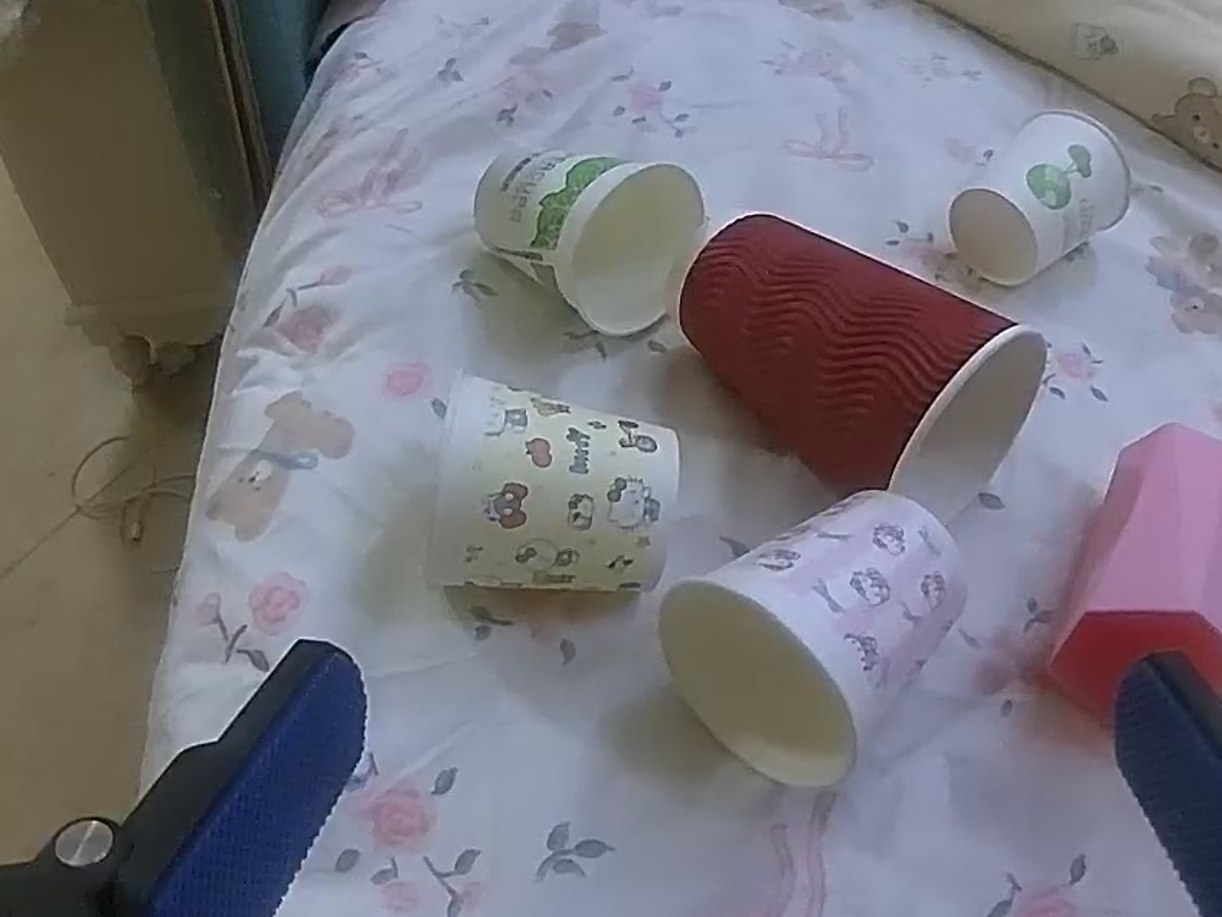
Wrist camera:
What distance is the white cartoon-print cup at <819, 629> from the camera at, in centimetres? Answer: 21.4 centimetres
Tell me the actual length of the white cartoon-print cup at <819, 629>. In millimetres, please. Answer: 88 millimetres
